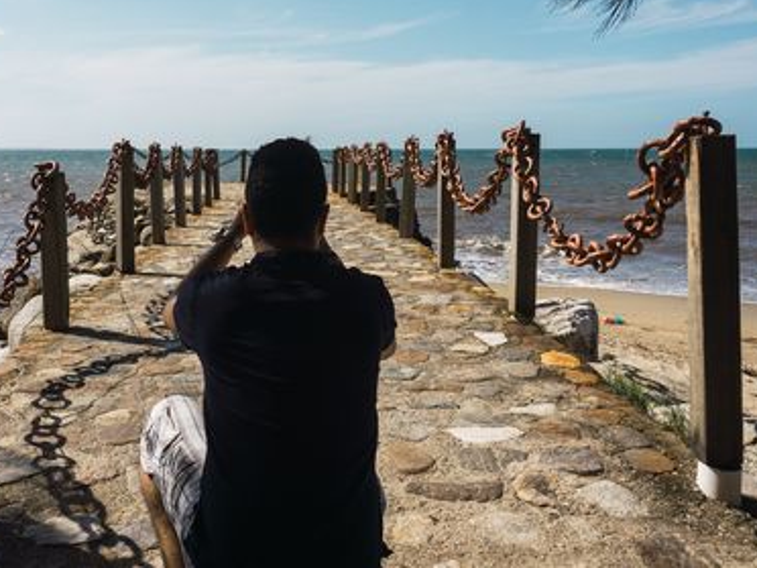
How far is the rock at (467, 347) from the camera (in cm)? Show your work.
Endpoints: (449, 346), (490, 348)
Physical size: about 29.3 cm
Size in the image = sqrt((490 - 449)^2 + (348 - 346)^2) = 41 px
Focal length: about 750 px
Distance = focal length * physical size / size in the image = 750 * 29.3 / 41 = 536.0 cm
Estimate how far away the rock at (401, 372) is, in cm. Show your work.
Endpoints: (381, 373), (421, 373)
Physical size: about 26.1 cm
Size in the image = 421 - 381 = 40 px
Distance = focal length * physical size / size in the image = 750 * 26.1 / 40 = 489.4 cm
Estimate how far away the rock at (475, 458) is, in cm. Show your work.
Endpoints: (456, 457), (498, 460)
Physical size: about 19.8 cm
Size in the image = sqrt((498 - 456)^2 + (460 - 457)^2) = 42 px
Distance = focal length * physical size / size in the image = 750 * 19.8 / 42 = 353.6 cm
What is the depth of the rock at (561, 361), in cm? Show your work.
Endpoints: (539, 358), (582, 363)
Physical size: about 29.3 cm
Size in the image = sqrt((582 - 539)^2 + (363 - 358)^2) = 43 px
Distance = focal length * physical size / size in the image = 750 * 29.3 / 43 = 511.0 cm
